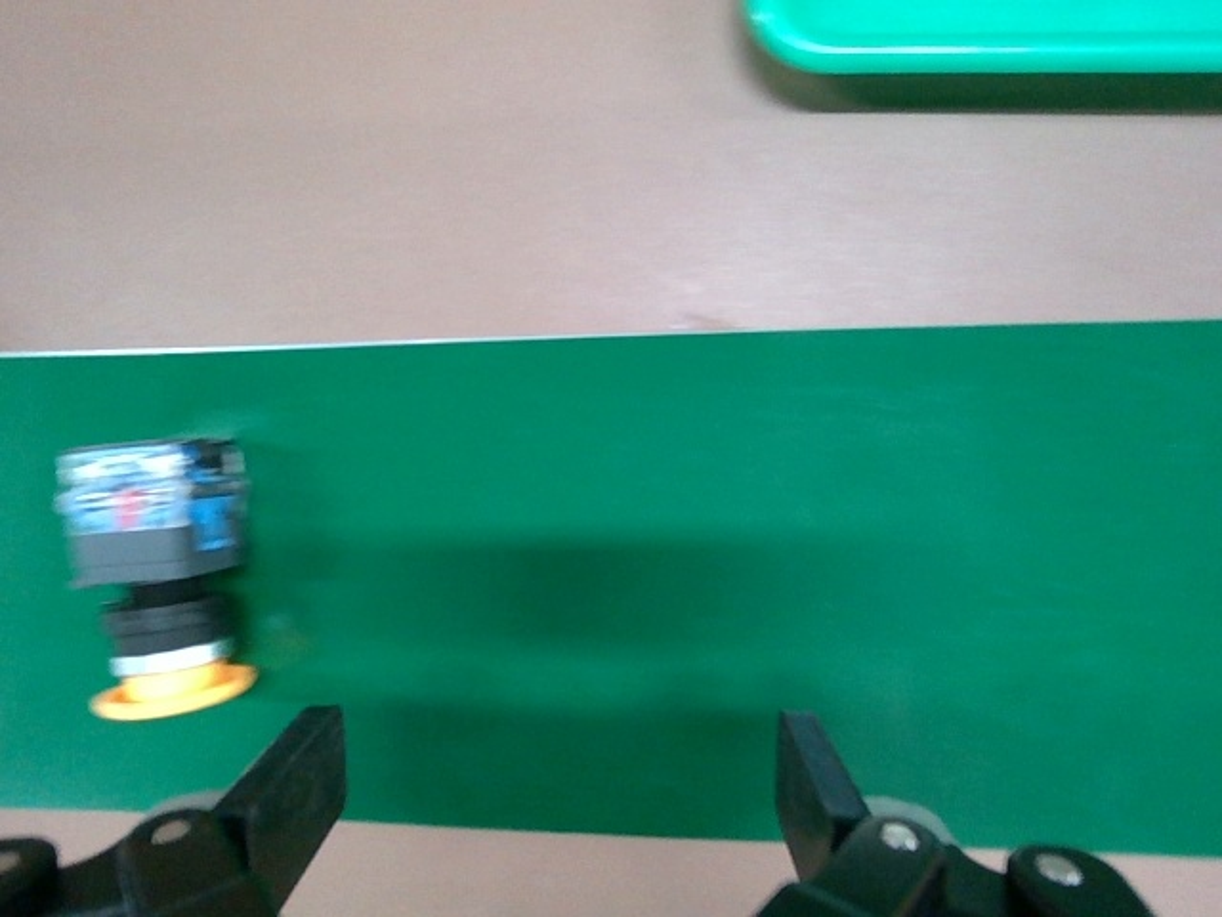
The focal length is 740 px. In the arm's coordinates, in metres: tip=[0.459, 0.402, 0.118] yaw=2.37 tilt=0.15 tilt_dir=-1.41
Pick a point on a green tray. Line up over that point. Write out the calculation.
Green tray: at (821, 37)
Where the gripper would land: (601, 658)
Offset right in the picture ≈ 0.072 m
Offset up in the picture ≈ 0.200 m
Picture right, in the arm's axes = (cos(yaw), sin(yaw)) = (cos(2.37), sin(2.37)) = (-0.717, 0.697)
Picture up, in the arm's axes = (-sin(yaw), cos(yaw)) = (-0.697, -0.717)
Move = offset right · picture right + offset up · picture up = 0.072 · (-0.717, 0.697) + 0.200 · (-0.697, -0.717) = (-0.191, -0.093) m
New position = tip + move = (0.459, 0.402) + (-0.191, -0.093) = (0.268, 0.309) m
Length of the move = √((-0.191)² + (-0.093)²) = 0.212 m
Lined up already (within 0.02 m)? 0.212 ≥ 0.02, so no
